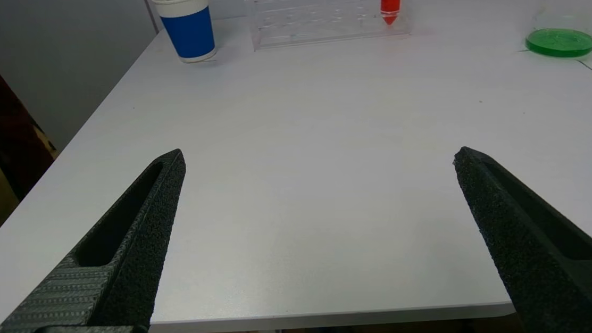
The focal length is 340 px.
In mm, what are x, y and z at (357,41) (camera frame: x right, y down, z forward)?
(88, -181, 495)

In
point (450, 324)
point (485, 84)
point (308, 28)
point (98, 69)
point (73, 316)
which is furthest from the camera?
point (98, 69)

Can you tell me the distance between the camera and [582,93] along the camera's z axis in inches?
13.38

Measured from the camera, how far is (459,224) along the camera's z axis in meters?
0.247

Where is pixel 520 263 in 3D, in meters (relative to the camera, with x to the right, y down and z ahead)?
(0.056, 0.024, 0.085)

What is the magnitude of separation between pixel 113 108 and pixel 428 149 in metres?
0.380

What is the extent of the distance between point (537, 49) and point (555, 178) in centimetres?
22.1

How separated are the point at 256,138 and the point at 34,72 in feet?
2.589

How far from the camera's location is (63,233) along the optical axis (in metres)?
0.289

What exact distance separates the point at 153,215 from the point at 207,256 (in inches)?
6.72

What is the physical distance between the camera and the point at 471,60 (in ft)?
1.360

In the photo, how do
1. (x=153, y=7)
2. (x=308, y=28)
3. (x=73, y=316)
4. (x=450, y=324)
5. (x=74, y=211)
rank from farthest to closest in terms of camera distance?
(x=153, y=7) > (x=308, y=28) > (x=74, y=211) > (x=450, y=324) > (x=73, y=316)

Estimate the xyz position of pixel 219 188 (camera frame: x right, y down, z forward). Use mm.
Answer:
(-68, 20, 305)

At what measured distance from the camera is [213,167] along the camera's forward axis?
12.88 inches

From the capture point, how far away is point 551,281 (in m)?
0.074

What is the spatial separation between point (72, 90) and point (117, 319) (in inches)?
37.86

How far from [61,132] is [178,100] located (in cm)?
74.3

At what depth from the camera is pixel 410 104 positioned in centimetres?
36.4

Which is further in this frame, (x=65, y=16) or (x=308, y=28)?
(x=65, y=16)

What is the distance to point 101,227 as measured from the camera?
8.5 cm

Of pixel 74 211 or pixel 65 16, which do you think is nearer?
pixel 74 211

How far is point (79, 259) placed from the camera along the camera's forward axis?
0.078 m

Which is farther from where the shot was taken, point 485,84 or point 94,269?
point 485,84
